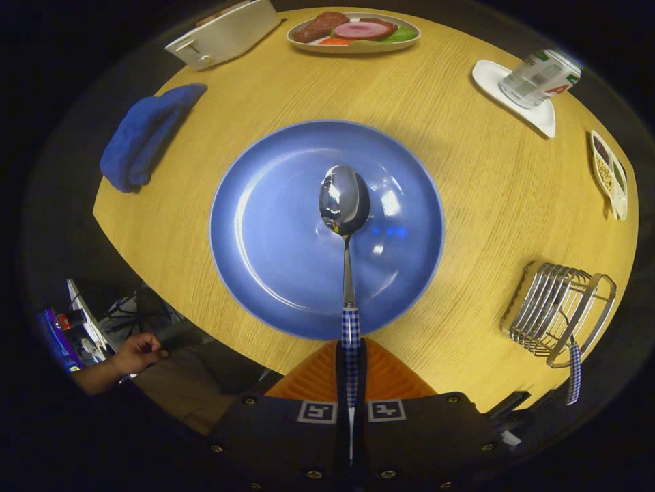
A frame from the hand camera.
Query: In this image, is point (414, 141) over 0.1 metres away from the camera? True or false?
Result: True.
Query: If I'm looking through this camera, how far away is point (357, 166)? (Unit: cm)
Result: Point (357, 166) sits about 18.7 centimetres away.
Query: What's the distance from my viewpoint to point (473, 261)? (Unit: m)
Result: 0.184 metres from the camera.
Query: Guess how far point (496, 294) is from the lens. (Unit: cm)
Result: About 18.0 centimetres from the camera.
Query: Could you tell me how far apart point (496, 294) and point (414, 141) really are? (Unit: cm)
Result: Approximately 20.0 centimetres.
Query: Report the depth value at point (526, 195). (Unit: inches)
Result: The camera is 6.6 inches from point (526, 195).
